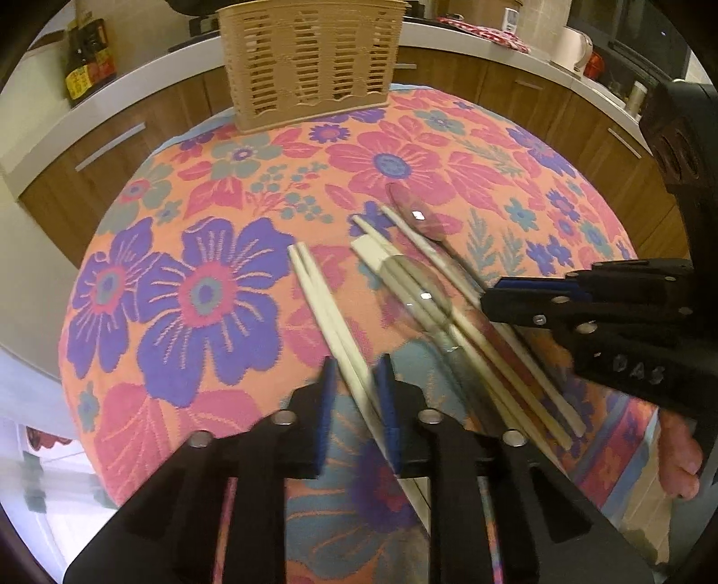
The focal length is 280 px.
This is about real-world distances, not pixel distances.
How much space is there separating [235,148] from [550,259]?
293 mm

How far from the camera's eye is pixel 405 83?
1.365 ft

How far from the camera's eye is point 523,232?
187 millimetres

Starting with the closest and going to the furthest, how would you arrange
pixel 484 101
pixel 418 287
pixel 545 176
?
1. pixel 418 287
2. pixel 545 176
3. pixel 484 101

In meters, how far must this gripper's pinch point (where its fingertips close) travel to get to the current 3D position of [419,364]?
0.03

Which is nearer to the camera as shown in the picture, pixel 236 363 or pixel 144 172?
pixel 236 363

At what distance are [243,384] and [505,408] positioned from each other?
13.4 centimetres

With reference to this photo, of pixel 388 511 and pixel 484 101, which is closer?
pixel 388 511

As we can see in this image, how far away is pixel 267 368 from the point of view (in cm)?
12.7

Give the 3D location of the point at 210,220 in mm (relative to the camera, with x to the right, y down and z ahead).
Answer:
(-106, -55, 171)

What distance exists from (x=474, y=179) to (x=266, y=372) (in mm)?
223

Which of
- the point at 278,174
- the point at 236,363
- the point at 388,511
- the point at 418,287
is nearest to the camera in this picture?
the point at 388,511

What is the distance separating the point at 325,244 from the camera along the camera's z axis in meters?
0.17

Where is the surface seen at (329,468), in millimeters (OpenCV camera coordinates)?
(-13, 77, 107)

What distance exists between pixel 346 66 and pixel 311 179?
0.497 ft

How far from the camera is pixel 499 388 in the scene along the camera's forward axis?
0.409 ft

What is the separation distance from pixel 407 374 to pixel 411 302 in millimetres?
38

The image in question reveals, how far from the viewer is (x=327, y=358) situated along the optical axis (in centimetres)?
11.7

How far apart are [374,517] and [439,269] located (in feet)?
0.46

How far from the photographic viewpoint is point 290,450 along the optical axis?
0.214 ft

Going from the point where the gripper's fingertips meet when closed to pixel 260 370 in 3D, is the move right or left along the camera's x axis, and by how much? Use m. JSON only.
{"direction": "left", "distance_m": 0.048}

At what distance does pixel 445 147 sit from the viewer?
9.32 inches

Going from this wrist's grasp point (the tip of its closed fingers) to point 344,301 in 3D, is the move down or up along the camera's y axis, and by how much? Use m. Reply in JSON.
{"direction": "up", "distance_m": 0.033}

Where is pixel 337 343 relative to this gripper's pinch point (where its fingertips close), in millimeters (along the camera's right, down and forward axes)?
(-10, -12, 4)

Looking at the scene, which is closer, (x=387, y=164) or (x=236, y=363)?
(x=236, y=363)

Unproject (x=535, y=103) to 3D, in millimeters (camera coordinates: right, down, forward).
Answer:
(549, -603, 564)

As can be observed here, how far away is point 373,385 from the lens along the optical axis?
4.88 inches
